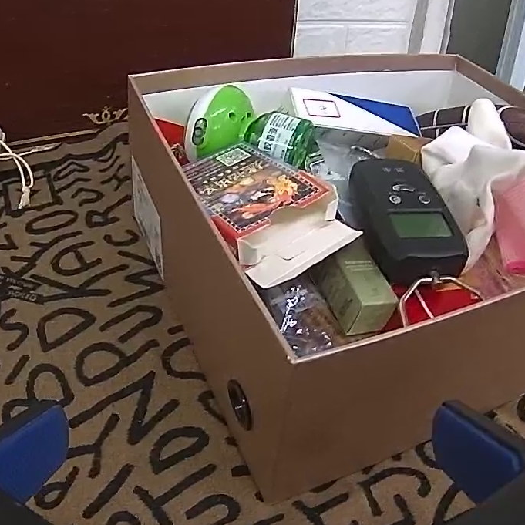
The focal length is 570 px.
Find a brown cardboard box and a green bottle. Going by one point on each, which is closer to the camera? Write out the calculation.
Brown cardboard box: pixel (315, 419), depth ≈ 22.4 cm
Green bottle: pixel (281, 134), depth ≈ 34.5 cm
Depths: 22.4 < 34.5
Answer: brown cardboard box
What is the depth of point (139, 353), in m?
0.341
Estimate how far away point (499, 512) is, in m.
0.071
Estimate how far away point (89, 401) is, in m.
0.310
